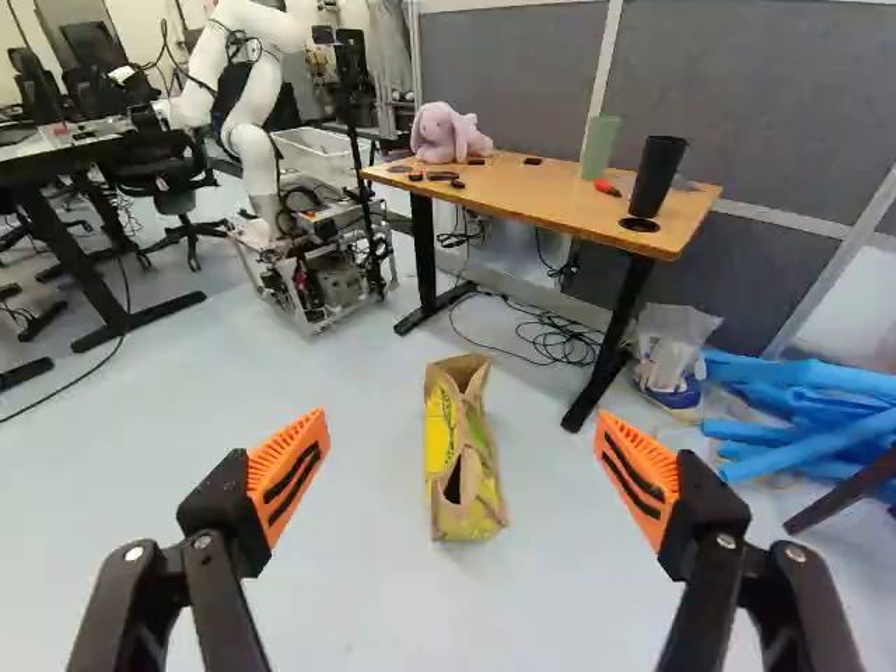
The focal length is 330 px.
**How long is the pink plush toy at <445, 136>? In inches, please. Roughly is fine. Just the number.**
10

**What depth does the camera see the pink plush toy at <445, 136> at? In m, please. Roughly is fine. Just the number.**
1.18

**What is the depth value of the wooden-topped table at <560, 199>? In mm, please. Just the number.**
935

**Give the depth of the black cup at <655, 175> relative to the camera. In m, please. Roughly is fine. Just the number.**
0.76

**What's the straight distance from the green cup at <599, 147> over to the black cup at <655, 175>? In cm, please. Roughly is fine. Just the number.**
33

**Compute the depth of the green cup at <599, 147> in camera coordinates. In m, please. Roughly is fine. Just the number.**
1.01

